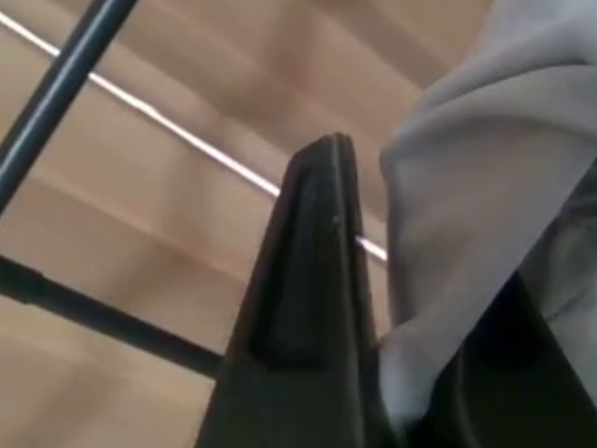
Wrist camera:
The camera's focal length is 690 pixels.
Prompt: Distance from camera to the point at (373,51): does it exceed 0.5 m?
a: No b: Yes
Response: b

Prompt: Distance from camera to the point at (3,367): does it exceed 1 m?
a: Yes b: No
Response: b

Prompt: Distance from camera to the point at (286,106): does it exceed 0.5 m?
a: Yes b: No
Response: a

